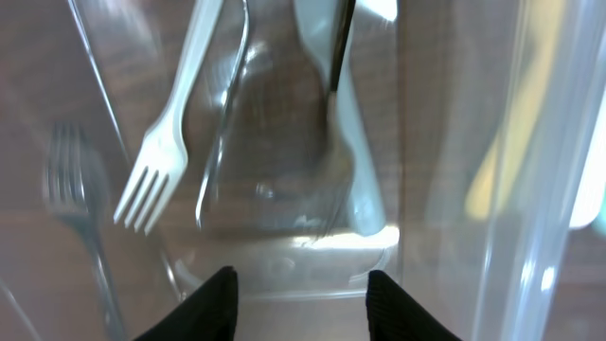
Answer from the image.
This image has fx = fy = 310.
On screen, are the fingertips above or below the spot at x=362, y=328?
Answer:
The fingertips appear above the spot at x=362, y=328 in the image.
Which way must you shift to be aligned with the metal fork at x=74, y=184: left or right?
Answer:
Hmm, left.
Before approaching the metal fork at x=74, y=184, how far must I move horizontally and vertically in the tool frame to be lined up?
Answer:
Move 0.146 m left and 0.021 m down.
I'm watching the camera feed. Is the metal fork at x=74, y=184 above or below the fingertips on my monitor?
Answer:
The metal fork at x=74, y=184 appears above the fingertips in the camera image.
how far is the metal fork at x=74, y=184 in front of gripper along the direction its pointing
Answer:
Approximately 0.100 m.
